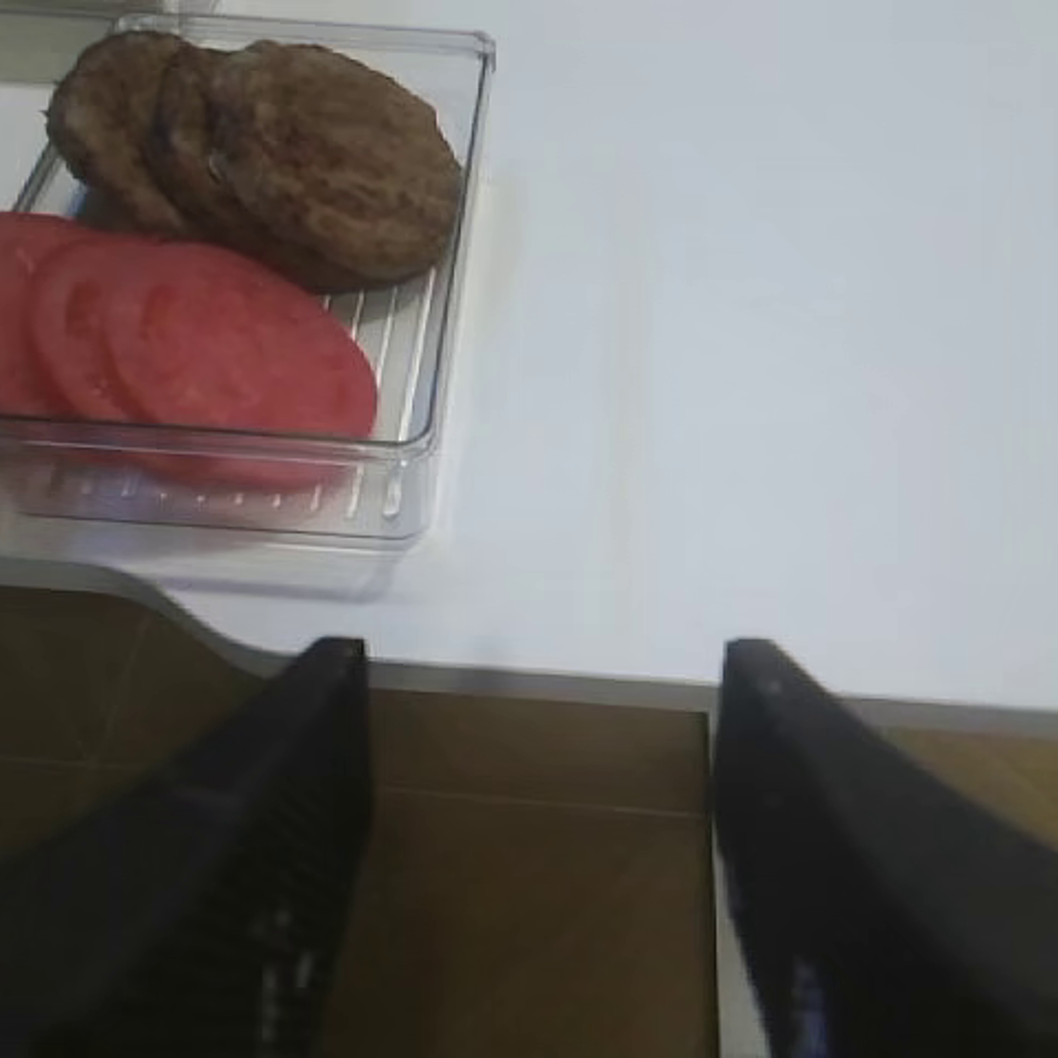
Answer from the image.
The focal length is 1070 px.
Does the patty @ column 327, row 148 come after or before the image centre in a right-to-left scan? after
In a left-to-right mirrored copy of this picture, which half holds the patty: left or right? right
